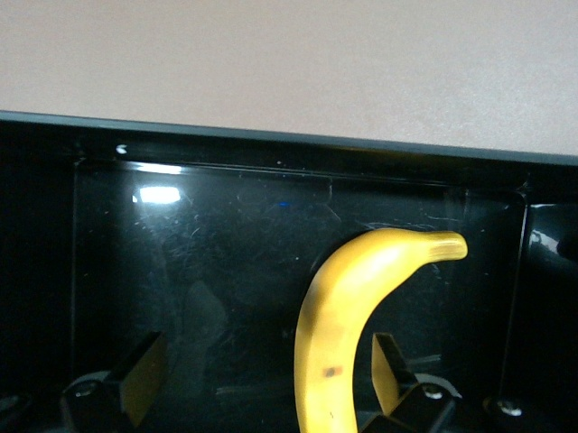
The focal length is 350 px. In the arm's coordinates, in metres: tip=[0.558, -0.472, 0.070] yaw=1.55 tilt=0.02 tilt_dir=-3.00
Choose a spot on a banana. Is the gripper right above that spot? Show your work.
Banana: at (348, 317)
Where the gripper would land: (277, 305)
Offset right in the picture ≈ 0.042 m
Offset up in the picture ≈ 0.004 m
Picture right, in the arm's axes = (cos(yaw), sin(yaw)) = (cos(1.55), sin(1.55)) = (0.021, 1.000)
Picture up, in the arm's axes = (-sin(yaw), cos(yaw)) = (-1.000, 0.021)
Move = offset right × picture right + offset up × picture up = 0.042 × (0.021, 1.000) + 0.004 × (-1.000, 0.021) = (-0.003, 0.042) m
Target = tip + move = (0.558, -0.472) + (-0.003, 0.042) = (0.555, -0.430) m
Length of the move = √((-0.003)² + 0.042²) = 0.042 m
Lined up (within 0.02 m)? 0.042 ≥ 0.02, so no
